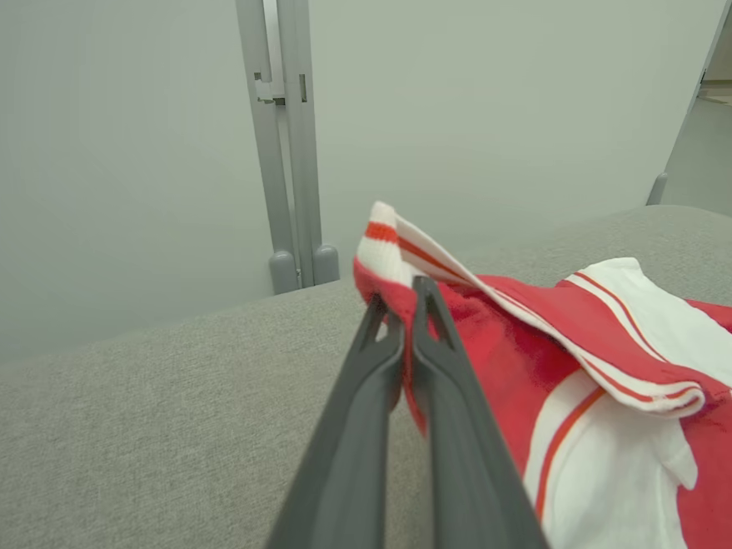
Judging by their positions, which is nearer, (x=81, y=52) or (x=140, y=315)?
(x=81, y=52)

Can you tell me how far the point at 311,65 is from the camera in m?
0.54

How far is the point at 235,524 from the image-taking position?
0.643ft

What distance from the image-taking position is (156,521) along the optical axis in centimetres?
19.8

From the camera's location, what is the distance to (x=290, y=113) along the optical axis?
1.830ft

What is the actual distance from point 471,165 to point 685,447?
1.978 ft

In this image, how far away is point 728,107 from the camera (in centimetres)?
332.1

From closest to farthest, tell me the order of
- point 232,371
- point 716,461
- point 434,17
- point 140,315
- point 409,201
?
point 716,461
point 232,371
point 434,17
point 140,315
point 409,201

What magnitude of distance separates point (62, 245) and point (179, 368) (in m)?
0.37

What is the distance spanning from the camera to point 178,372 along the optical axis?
28.3 centimetres

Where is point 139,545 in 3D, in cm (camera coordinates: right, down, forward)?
(-10.4, 12.4, 19.0)

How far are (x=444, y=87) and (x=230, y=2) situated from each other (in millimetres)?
322

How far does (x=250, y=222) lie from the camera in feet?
2.04

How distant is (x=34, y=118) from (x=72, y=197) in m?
0.10

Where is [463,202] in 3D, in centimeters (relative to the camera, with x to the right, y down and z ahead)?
(18.6, -13.8, 76.5)

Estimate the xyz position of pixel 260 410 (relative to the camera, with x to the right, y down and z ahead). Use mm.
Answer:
(-64, 82, 252)

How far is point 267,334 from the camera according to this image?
316 millimetres

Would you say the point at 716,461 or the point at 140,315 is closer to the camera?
the point at 716,461

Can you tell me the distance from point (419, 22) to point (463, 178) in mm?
271

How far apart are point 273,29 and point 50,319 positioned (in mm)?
491

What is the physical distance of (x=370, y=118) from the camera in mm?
605

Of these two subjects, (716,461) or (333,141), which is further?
(333,141)

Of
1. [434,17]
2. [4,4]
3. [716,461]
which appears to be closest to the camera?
[716,461]
